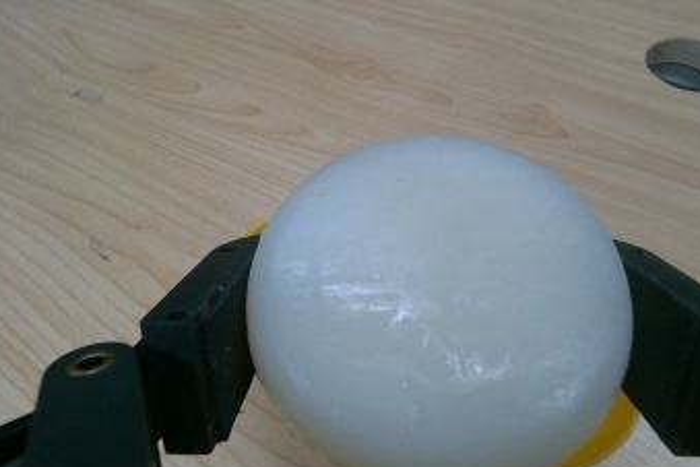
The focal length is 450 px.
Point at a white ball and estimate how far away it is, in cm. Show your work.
Position in the image: (440, 304)
Endpoints: (248, 315), (630, 315)
Span in the image = 630 - 248 = 382 px
Actual span ≈ 6.3 cm
Depth = focal length · actual span / span in the image = 450 · 6.3 / 382 = 7.4 cm
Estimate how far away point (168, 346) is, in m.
0.07
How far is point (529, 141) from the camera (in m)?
0.24
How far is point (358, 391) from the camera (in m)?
0.07
